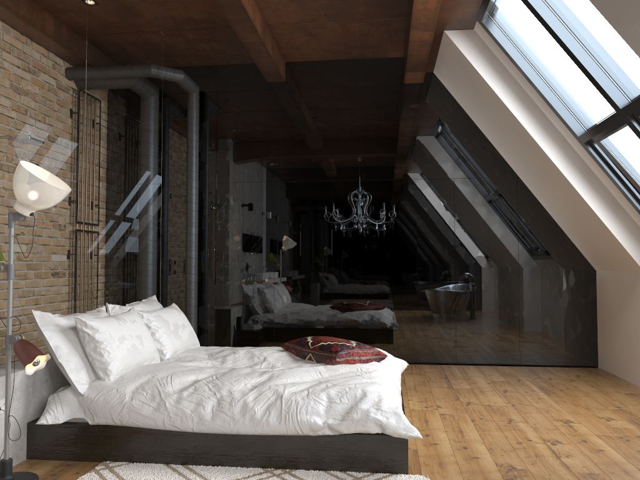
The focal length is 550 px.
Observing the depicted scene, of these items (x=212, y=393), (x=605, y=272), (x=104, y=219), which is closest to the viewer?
(x=212, y=393)

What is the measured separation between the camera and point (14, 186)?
8.64 feet

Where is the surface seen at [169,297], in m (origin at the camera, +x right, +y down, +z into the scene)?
(-1.72, 0.66, 6.33)

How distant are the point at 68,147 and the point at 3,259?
1346mm

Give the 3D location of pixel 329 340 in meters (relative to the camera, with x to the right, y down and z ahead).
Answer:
(0.07, 0.72, 3.97)

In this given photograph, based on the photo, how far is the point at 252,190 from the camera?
6.27 meters

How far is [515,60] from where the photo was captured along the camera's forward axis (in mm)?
4658

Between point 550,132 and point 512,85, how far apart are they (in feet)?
1.75

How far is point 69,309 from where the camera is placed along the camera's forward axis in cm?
385

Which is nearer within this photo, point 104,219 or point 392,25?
point 104,219

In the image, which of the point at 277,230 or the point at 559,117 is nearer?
the point at 559,117

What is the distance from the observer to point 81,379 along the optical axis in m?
3.11

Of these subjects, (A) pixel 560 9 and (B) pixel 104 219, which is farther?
(B) pixel 104 219

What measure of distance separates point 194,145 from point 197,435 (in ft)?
12.7

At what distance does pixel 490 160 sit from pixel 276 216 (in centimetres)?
242

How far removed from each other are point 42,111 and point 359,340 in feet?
12.7

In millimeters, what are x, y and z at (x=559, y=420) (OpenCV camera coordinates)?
(1641, 1239, 3795)

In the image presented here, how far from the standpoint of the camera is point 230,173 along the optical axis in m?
6.31

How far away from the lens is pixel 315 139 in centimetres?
621

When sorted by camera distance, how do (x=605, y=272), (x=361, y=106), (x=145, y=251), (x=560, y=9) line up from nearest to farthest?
(x=560, y=9) < (x=145, y=251) < (x=605, y=272) < (x=361, y=106)

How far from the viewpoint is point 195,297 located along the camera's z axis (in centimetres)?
607

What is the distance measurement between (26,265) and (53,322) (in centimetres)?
45

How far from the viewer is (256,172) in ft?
20.6
